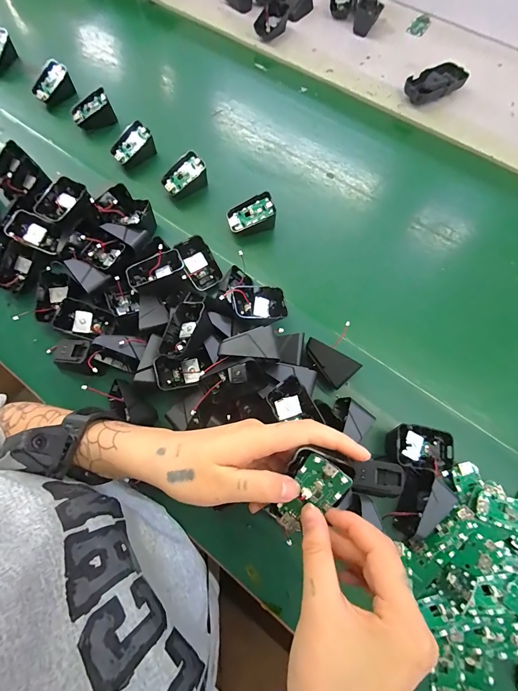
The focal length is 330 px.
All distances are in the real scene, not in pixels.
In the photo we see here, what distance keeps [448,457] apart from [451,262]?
0.295 meters

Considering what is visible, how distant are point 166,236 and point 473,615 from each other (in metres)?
0.588

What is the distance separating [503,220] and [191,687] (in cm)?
64.0

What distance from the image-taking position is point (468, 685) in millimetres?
316

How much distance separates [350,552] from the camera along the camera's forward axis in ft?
0.732

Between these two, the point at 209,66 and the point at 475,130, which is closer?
the point at 475,130

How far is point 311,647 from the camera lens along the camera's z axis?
7.20 inches

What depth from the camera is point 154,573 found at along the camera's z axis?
0.300m

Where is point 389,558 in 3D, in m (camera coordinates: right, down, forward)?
(0.077, 0.125, 0.196)

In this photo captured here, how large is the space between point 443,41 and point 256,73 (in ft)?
1.185

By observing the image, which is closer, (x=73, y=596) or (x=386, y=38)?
(x=73, y=596)

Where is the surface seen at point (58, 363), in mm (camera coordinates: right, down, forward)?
(-260, 24, 431)

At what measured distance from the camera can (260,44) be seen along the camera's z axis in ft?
2.133

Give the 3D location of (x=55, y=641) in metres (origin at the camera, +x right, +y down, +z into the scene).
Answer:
(-0.110, 0.159, 0.179)

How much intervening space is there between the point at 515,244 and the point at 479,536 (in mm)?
397

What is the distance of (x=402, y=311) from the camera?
0.524 metres

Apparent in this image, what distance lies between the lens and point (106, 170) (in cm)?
55.6

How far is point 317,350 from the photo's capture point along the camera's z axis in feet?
1.294

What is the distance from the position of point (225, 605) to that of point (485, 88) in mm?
939

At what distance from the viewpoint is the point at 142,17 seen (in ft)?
2.469

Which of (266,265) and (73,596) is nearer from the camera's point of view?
(73,596)

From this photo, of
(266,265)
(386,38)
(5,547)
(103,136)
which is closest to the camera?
(5,547)

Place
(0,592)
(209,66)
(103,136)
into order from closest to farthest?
(0,592)
(103,136)
(209,66)
